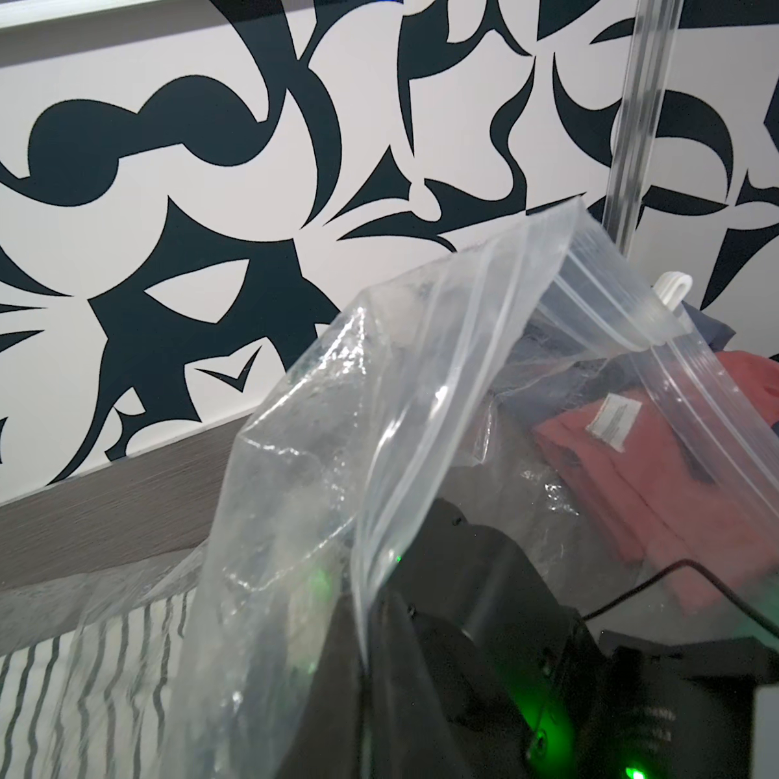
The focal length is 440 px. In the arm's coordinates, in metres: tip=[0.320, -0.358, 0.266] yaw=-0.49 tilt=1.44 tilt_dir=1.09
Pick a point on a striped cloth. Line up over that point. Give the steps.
Striped cloth: at (58, 709)
Spot straight below the gripper: (358, 623)
Error right in the picture ≈ -0.251 m
Error up in the picture ≈ 0.085 m (as if seen from straight overhead; perspective puts the point's pixel below the landing spot)
Picture right, in the arm's axes = (cos(yaw), sin(yaw)) = (cos(-0.49), sin(-0.49)) = (0.882, -0.471)
Picture up, in the arm's axes = (-sin(yaw), cos(yaw)) = (0.471, 0.882)
Move = error right · picture right + error up · picture up = -0.251 · (0.882, -0.471) + 0.085 · (0.471, 0.882) = (-0.181, 0.193) m
Target = tip + move = (0.320, -0.358) + (-0.181, 0.193) = (0.139, -0.165) m
Length of the move = √((-0.181)² + 0.193²) = 0.265 m
Already lined up (within 0.02 m)? 0.265 ≥ 0.02, so no
